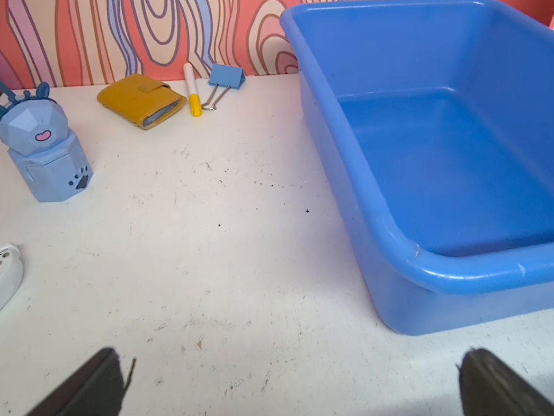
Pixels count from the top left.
What's the lateral misalignment of the bright-blue basket at (552, 264) relative to the jaws?
a: right by 135 millimeters b: left by 135 millimeters
a
Estimate depth: the bright-blue basket at (552, 264).
a: 183 millimeters b: 71 millimeters c: 44 millimeters d: 114 millimeters
a
